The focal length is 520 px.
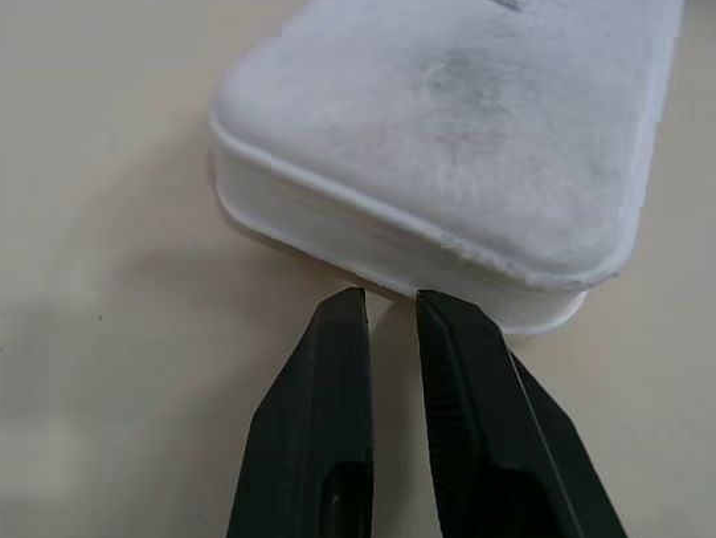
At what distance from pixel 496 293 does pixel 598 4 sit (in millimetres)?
81

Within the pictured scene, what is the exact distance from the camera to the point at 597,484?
59 millimetres

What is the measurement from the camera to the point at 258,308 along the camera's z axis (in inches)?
4.24

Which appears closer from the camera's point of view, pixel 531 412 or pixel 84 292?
pixel 531 412

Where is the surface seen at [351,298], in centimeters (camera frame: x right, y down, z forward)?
(-0.1, 0.5, 8.2)

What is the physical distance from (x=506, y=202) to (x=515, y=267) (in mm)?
11

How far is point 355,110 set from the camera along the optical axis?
9.5 cm

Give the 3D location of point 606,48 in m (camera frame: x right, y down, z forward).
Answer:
(0.055, -0.049, 0.114)

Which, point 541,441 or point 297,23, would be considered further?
point 297,23

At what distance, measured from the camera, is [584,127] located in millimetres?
98

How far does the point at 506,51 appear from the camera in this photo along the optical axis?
0.11 metres

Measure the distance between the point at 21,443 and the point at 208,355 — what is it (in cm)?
3.5

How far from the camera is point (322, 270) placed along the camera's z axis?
0.11m

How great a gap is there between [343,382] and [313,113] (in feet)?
0.17

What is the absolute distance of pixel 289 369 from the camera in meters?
0.07

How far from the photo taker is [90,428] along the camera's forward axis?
0.09 m

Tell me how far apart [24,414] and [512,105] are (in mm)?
107

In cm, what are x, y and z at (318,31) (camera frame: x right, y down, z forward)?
(-0.8, -5.0, 10.9)

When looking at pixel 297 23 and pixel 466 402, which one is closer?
pixel 466 402

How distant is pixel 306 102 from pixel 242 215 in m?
0.03

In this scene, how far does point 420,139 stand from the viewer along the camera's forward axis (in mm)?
92
